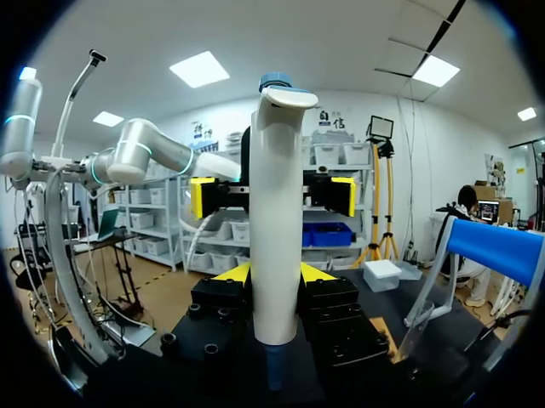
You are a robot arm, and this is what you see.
Relative to the surface at (153, 314), how far back does the surface at (201, 137) sit in m? Tell me briefly. Estimated 1.51 m.
What distance is the surface at (239, 247) from the camera at in m? Tell me briefly. Looks like 2.34 m.
The surface at (197, 117) vs the surface at (410, 169): is the first one farther from the camera? yes
Does the camera see the surface at (351, 240) at a greater distance than the surface at (384, 325)? yes
